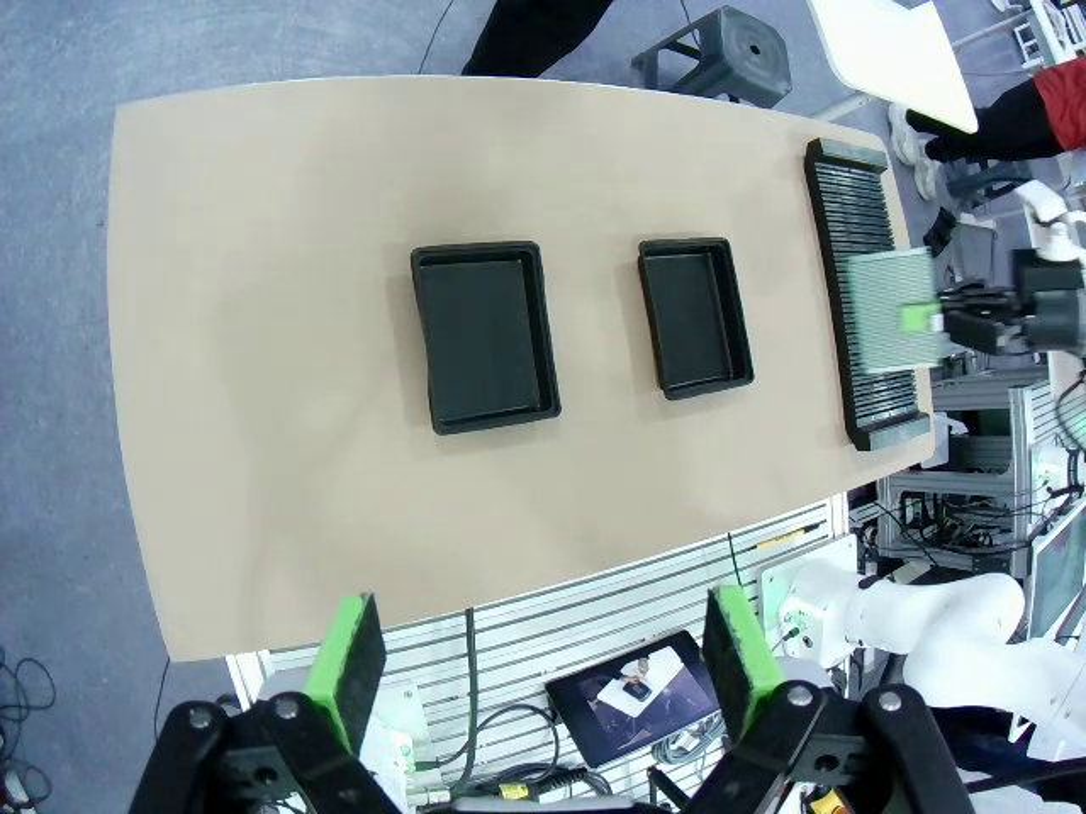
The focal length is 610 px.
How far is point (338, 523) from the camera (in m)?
0.586
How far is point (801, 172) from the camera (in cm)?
83.4
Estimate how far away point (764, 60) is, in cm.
142.5
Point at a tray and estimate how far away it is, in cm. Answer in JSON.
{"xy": [481, 301], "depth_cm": 64.1}
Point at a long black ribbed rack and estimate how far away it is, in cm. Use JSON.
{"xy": [884, 416], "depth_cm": 86.5}
